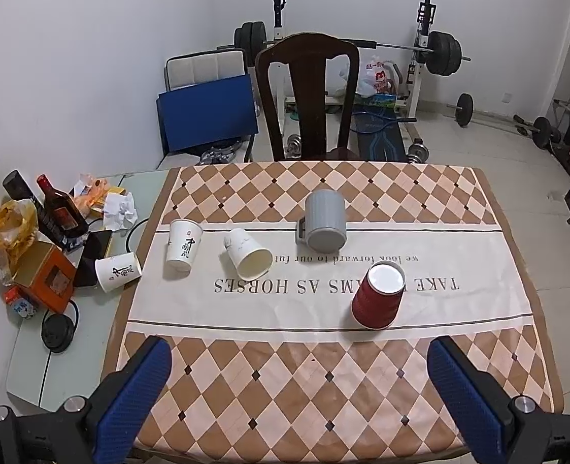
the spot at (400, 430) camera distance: 39 cm
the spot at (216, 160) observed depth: 134 cm
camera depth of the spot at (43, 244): 53 cm
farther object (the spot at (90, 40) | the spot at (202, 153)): the spot at (202, 153)
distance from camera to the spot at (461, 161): 194 cm
